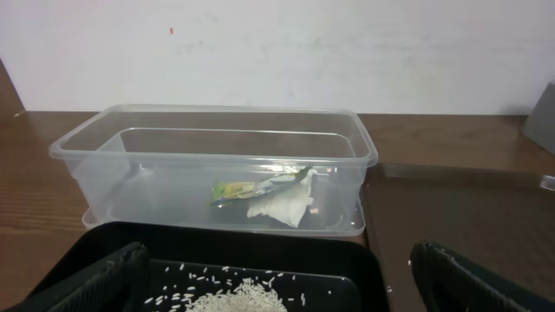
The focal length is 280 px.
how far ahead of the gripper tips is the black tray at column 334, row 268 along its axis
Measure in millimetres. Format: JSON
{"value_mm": 123}
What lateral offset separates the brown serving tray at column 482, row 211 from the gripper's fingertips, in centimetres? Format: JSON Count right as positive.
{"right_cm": 25.4}
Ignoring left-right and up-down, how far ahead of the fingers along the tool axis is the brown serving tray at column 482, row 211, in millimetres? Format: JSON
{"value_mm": 213}
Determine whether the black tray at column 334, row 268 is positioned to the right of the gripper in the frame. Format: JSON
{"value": true}
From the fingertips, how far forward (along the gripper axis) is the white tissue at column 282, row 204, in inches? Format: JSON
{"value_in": 7.0}
